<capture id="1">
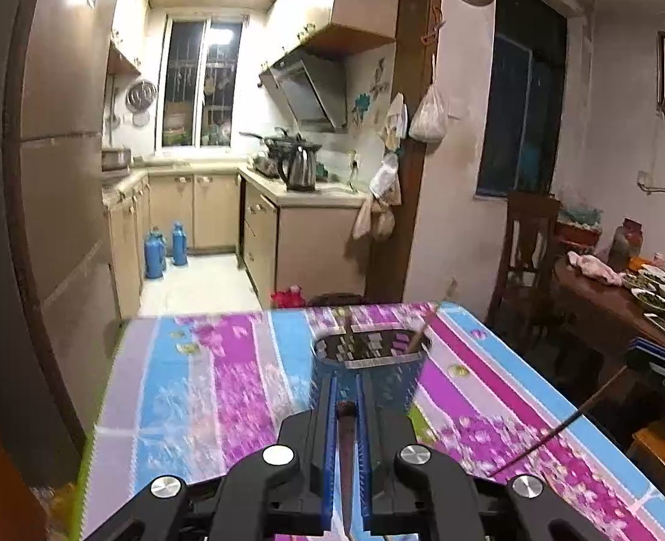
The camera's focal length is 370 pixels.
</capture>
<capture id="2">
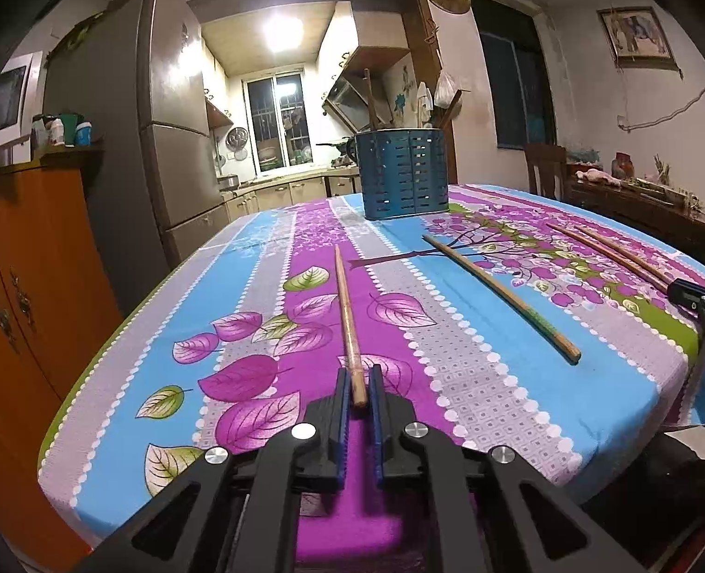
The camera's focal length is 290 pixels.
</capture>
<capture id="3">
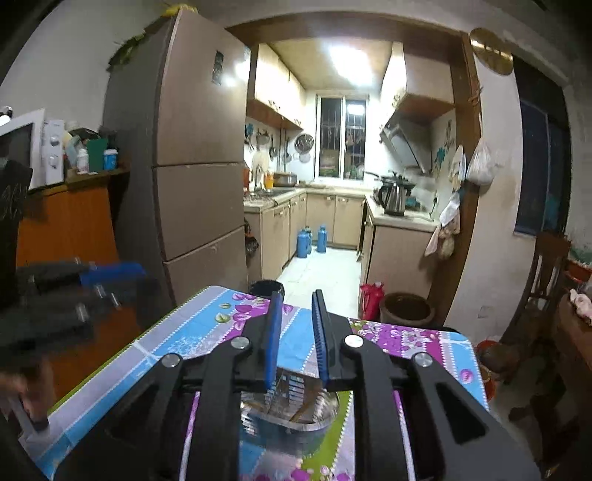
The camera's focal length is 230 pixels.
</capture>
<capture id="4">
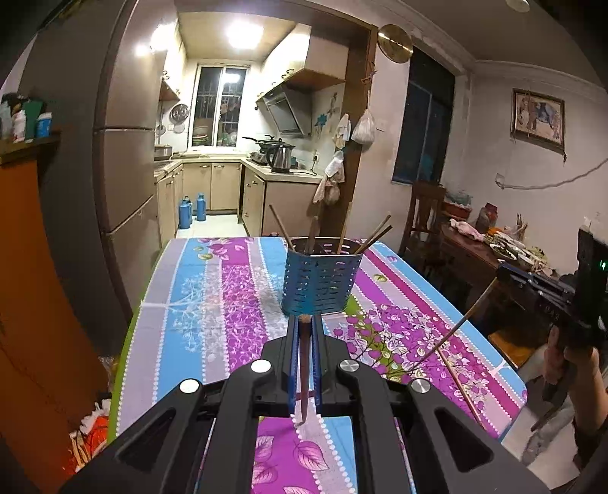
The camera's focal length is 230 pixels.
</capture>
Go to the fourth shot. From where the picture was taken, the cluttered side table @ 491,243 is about 1.1 m away.
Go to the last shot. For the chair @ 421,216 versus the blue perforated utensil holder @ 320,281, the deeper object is the chair.
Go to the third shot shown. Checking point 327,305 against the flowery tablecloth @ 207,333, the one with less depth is the flowery tablecloth @ 207,333.
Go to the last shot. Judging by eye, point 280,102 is 2.1 m from the camera.
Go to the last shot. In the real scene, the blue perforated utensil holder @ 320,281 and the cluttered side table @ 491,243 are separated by 1.3 m, point to point.
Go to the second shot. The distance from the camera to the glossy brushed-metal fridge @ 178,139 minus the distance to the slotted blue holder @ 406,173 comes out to 0.4 m.
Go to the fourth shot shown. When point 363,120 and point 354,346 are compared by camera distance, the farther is point 363,120.
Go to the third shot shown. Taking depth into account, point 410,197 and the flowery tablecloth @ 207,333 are 2.0 m apart.
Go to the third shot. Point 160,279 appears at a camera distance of 0.8 m.
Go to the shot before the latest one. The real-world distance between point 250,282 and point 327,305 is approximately 0.7 m.
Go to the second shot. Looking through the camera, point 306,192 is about 3.1 m away.
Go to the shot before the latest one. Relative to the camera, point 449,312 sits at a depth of 1.2 m.
